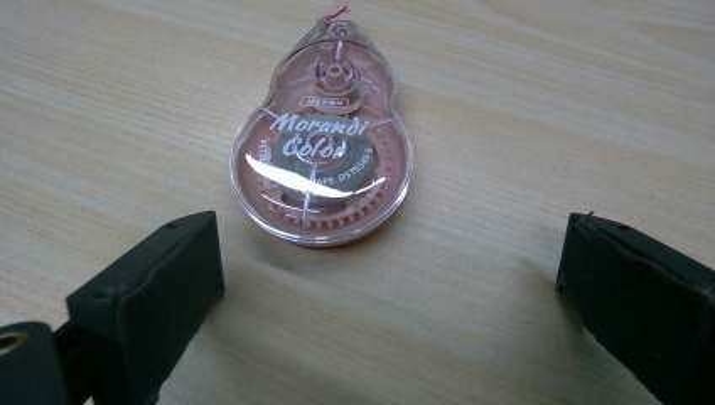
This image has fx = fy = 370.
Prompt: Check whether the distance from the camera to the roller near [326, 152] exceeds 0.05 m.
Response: yes

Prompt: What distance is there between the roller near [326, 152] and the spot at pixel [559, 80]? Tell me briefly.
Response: Roughly 0.097 m.

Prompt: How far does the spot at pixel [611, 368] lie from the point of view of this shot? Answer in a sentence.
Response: The spot at pixel [611, 368] sits about 0.092 m away.

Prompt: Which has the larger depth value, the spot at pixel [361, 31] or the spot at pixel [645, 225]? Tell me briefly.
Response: the spot at pixel [361, 31]

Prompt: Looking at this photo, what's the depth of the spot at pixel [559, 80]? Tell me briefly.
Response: Somewhere near 0.136 m.

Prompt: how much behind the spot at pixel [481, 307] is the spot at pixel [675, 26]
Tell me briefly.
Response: Something like 0.051 m.

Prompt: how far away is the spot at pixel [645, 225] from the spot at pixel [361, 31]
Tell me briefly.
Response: Looks like 0.121 m.

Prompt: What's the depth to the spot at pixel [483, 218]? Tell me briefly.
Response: Estimated at 0.111 m.

